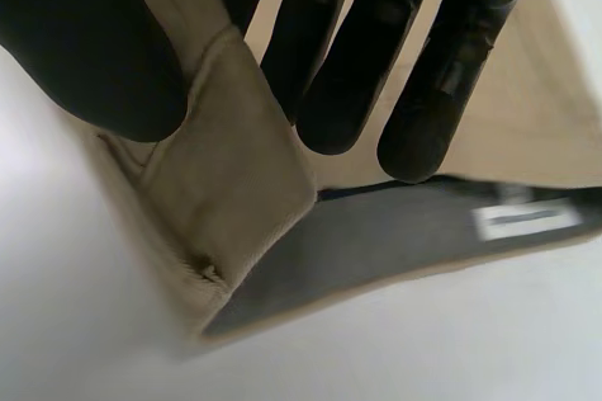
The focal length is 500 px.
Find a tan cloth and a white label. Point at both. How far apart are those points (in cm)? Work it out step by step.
Tan cloth: pixel (508, 140), depth ≈ 29.5 cm
White label: pixel (522, 218), depth ≈ 27.0 cm
Offset across the image ≈ 4.4 cm
Depth offset = 29.5 - 27.0 = 2.5 cm
Total distance = √(offset across the image² + depth offset²) = √(4.4² + 2.5²) = 5.1 cm
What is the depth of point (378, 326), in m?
0.215
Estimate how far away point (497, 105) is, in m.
0.305
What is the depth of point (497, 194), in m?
0.271
